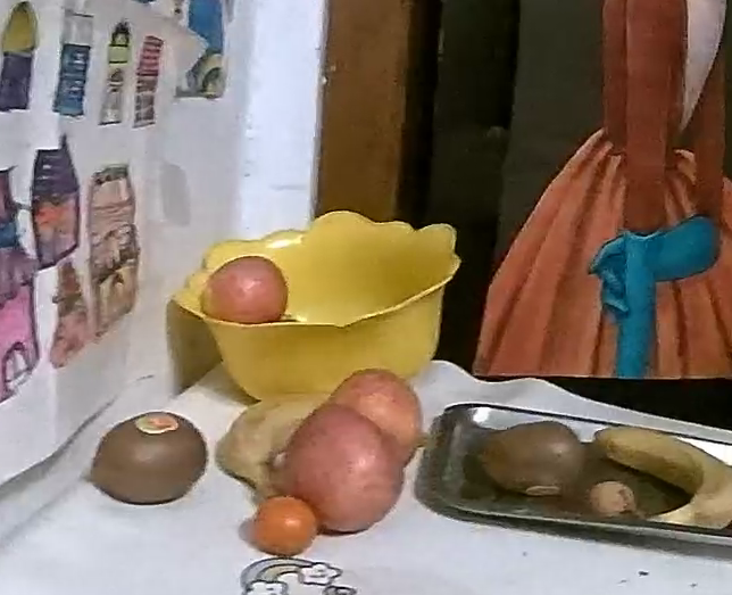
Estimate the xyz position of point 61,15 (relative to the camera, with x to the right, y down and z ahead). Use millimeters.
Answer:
(-146, -149, 393)

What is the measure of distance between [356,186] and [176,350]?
0.831 feet

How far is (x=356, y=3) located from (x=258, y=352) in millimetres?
368

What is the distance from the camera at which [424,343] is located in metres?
0.625

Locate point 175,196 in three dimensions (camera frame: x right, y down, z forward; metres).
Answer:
(-0.138, -0.077, 0.614)

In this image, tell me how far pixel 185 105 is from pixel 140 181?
10.4cm

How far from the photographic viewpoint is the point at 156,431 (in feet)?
1.461

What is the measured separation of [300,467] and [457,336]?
65.9cm

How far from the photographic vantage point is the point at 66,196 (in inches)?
16.79

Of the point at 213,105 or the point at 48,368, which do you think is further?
the point at 213,105

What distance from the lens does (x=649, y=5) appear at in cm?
109.0

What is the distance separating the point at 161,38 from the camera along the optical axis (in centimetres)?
54.2

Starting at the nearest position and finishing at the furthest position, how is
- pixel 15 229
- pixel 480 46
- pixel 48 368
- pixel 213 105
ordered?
1. pixel 15 229
2. pixel 48 368
3. pixel 213 105
4. pixel 480 46

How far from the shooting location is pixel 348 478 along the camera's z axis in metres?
0.430

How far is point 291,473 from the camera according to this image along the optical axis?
44.0 centimetres

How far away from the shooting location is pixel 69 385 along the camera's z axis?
1.439ft

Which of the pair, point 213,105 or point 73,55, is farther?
point 213,105

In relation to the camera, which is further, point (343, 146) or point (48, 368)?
point (343, 146)

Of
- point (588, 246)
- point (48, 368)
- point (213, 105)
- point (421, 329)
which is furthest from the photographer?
point (588, 246)

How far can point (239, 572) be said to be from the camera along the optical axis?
395mm

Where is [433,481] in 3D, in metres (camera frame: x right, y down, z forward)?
(0.043, 0.113, 0.516)

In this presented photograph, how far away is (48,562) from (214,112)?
0.424 m

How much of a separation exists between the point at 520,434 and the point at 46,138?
33.6 cm
